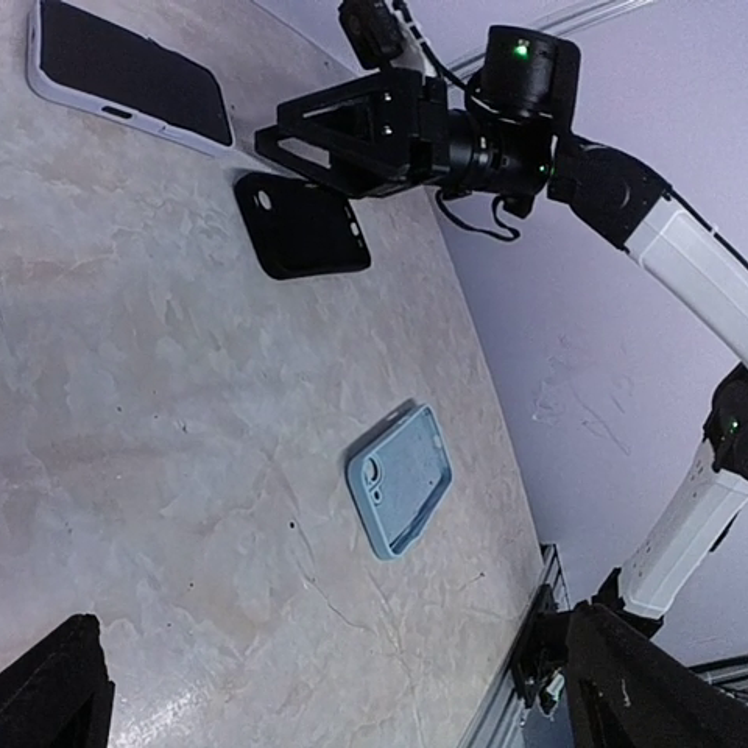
Q: how far left or right do the fingers have to go to be in line with the phone at column 89, row 63
(Unit: cm)
A: left by 12.7
Q: If the end effector travels 33 centimetres straight along where it's pointed, does it stop short of the phone at column 89, row 63? Yes or no?
A: No.
